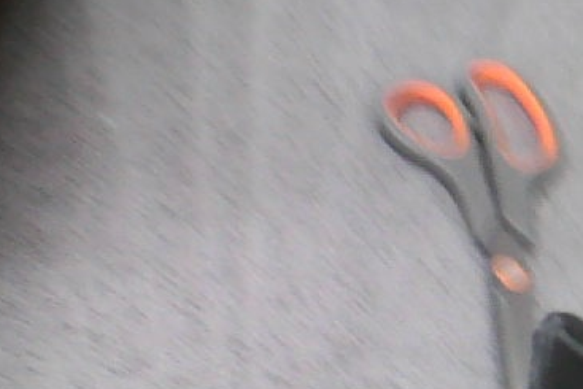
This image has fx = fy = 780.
Tell me how far into the scene the scissors located at (491, 180) sits, measured from the camera.
A: 0.483 m B: 0.330 m C: 0.154 m D: 0.226 m
=> B
Which way, and how far, should the hand shift sideways to be centered on the scissors located at (491, 180)?
A: 0.105 m to the right B: 0.105 m to the left
=> A
